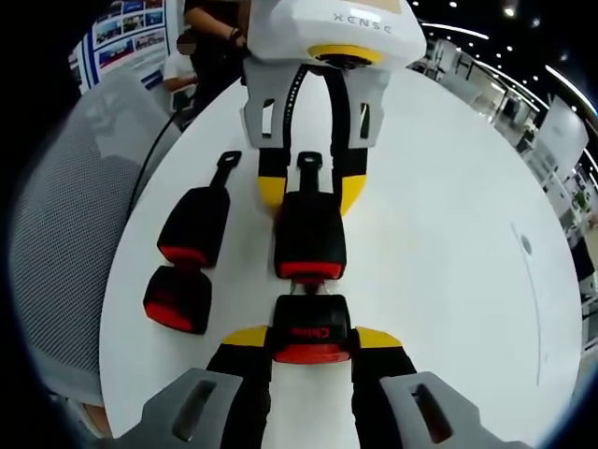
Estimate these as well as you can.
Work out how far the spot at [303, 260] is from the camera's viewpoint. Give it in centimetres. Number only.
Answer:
13.6
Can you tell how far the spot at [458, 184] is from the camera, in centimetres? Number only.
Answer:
23.9
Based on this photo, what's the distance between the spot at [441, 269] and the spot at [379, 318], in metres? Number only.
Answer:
0.087
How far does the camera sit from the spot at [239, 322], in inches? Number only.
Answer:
5.4
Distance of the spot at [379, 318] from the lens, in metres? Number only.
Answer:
0.142
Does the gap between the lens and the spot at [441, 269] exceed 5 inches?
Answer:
Yes
